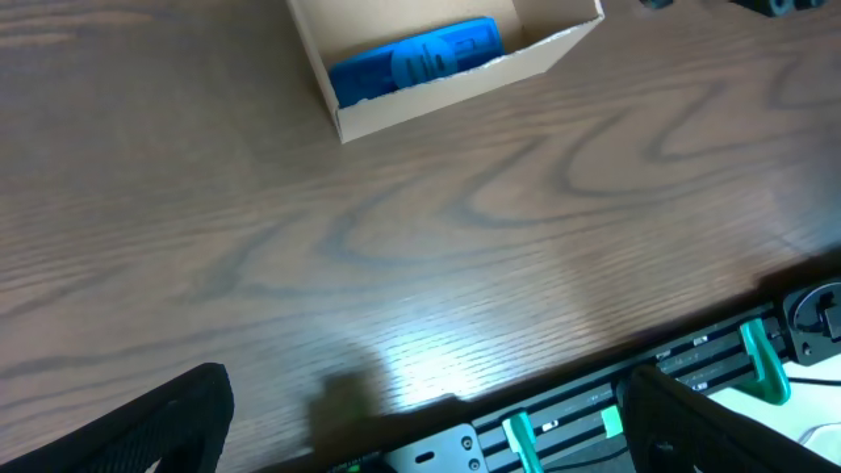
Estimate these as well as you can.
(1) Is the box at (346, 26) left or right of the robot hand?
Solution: left
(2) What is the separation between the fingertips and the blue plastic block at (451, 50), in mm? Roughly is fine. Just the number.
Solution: 310
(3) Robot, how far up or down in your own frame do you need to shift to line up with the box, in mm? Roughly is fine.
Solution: 74 up
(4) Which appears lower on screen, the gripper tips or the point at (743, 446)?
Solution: the point at (743, 446)
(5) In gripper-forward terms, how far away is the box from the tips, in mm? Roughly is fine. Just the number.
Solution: 326
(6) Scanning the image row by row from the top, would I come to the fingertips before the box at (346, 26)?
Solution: no
